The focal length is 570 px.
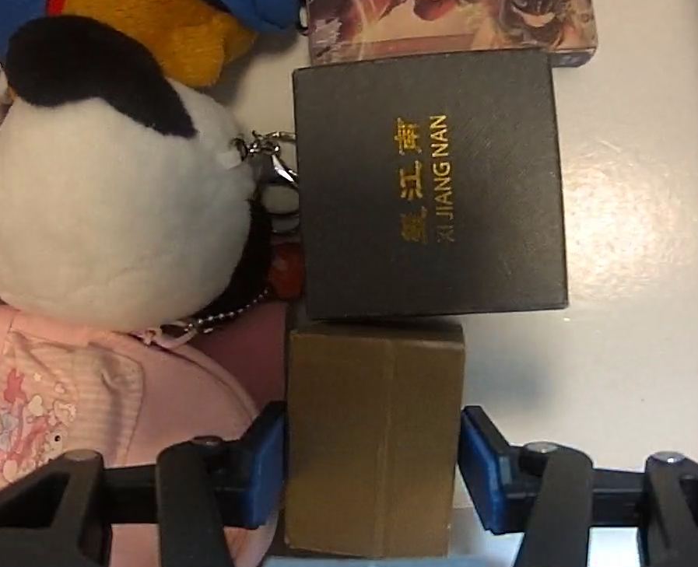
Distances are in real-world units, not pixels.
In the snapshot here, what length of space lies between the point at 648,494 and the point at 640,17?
0.160m

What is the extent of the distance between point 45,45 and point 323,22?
90 millimetres

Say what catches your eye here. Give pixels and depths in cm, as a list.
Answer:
- brown cardboard box [375, 434]: 11.9 cm
- pink pouch [68, 419]: 15.6 cm

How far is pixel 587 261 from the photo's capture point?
6.88 inches

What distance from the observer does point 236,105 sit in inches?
7.81

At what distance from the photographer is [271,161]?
0.191m

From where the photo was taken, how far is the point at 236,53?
17.9 centimetres

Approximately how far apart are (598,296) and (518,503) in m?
0.106

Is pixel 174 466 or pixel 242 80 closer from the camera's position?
pixel 174 466

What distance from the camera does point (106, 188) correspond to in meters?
0.138

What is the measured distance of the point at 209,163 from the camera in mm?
156

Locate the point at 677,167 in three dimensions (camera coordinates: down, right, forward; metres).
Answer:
(-0.038, 0.107, 0.167)

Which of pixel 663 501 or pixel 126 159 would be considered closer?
pixel 663 501

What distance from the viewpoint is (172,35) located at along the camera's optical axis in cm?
15.5

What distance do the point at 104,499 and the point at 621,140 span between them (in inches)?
6.82

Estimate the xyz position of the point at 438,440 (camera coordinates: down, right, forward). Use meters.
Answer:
(0.033, 0.018, 0.117)

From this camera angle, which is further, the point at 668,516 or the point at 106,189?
the point at 106,189

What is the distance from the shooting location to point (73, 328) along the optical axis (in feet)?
0.543
